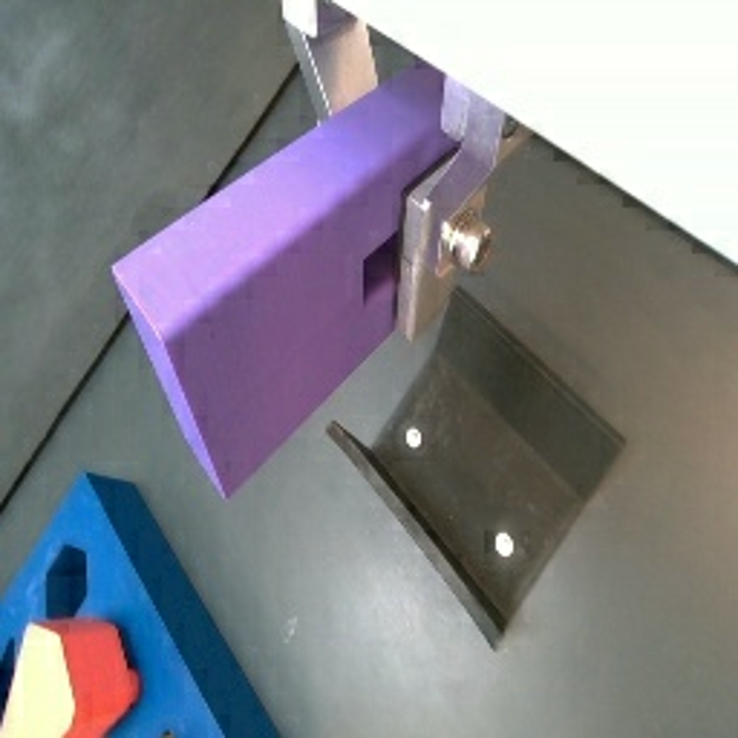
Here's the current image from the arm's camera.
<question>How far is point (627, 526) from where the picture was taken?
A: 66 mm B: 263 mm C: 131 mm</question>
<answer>B: 263 mm</answer>
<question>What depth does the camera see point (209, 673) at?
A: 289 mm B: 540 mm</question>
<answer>A: 289 mm</answer>
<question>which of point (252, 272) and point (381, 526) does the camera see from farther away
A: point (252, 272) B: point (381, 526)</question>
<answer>B: point (381, 526)</answer>
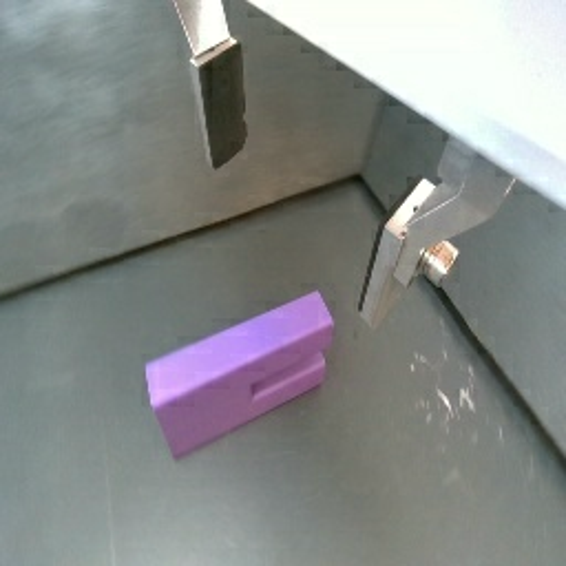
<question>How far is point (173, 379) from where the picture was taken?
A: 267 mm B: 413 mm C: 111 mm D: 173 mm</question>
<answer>D: 173 mm</answer>
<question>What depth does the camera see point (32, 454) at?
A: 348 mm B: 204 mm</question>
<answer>B: 204 mm</answer>
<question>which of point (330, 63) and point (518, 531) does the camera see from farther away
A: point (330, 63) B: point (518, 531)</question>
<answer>A: point (330, 63)</answer>
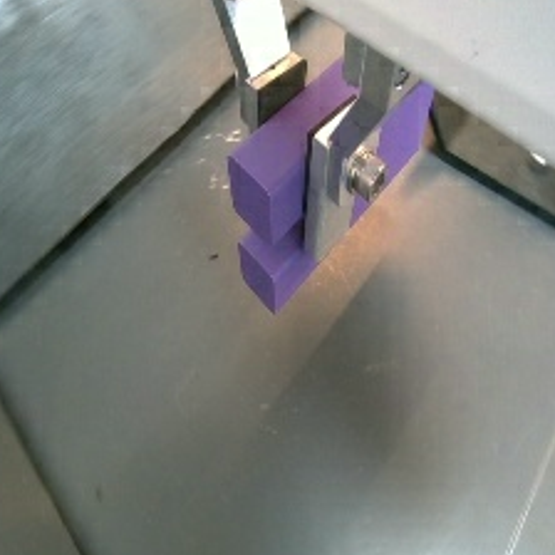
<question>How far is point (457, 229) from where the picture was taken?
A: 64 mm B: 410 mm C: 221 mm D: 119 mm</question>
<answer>C: 221 mm</answer>
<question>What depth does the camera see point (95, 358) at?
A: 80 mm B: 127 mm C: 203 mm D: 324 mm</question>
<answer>C: 203 mm</answer>
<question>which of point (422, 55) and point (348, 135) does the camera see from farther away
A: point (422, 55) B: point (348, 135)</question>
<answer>B: point (348, 135)</answer>
